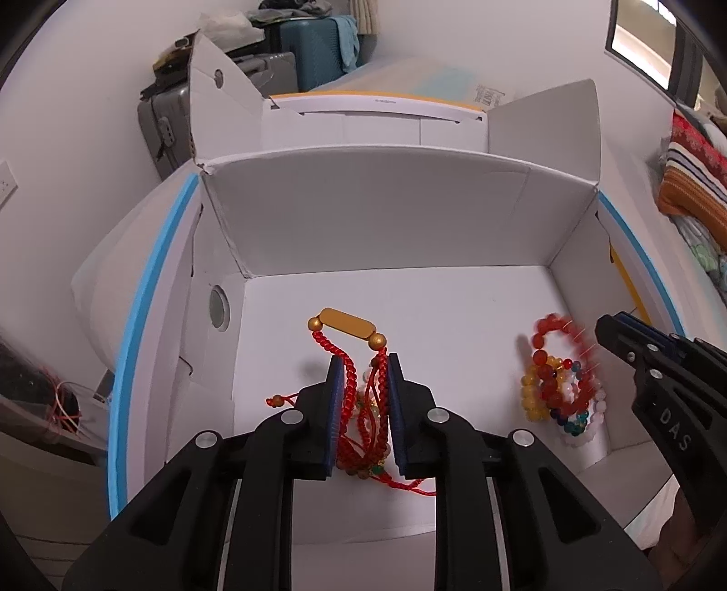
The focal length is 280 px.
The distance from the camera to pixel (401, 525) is 0.142 meters.
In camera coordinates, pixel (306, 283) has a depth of 0.244 meters.
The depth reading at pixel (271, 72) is 0.564 meters.
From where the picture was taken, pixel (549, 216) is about 0.208 meters away.
